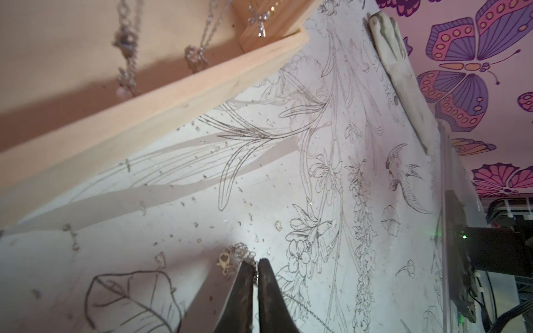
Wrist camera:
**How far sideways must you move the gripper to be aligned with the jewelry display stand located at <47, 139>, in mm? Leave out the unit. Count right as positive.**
-54

